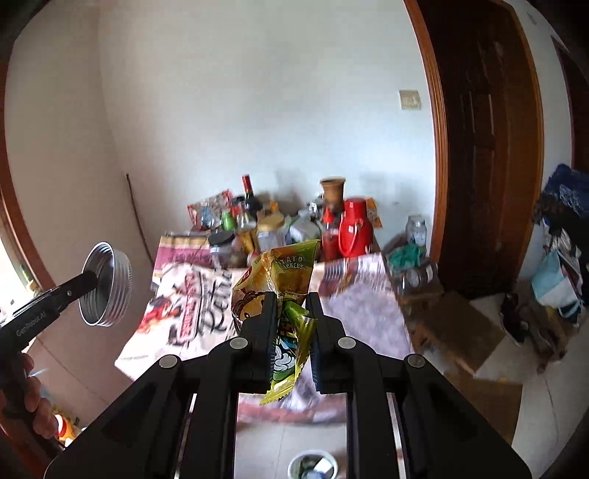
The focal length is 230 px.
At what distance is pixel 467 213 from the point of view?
4.526 ft

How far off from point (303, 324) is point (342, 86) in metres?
0.89

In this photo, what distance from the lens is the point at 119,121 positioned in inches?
31.68

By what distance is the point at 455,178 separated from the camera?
4.285ft

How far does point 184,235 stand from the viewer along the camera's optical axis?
0.82 metres

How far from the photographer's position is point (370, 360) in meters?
0.07

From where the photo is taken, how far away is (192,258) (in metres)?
0.77

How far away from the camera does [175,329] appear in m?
0.56

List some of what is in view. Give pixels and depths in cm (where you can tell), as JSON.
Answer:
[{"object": "small round bin", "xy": [313, 466]}, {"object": "red flask", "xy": [355, 228], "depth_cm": 59.9}, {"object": "cardboard box", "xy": [464, 328], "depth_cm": 60.5}, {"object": "yellow-green potato cracker wrapper", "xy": [284, 280], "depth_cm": 12.4}]

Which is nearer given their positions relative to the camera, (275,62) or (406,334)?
(406,334)

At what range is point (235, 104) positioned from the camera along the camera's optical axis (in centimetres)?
76.8

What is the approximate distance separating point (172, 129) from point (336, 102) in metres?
0.71

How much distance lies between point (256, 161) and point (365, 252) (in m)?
0.57

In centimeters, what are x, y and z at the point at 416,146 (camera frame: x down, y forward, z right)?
(-40.1, 76.0, 52.7)

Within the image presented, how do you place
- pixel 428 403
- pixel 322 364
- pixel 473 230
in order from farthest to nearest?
pixel 473 230 → pixel 322 364 → pixel 428 403

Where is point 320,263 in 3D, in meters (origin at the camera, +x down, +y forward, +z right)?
(0.062, 0.707, 0.100)

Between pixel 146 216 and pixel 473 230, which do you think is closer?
pixel 146 216

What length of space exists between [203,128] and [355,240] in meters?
0.76
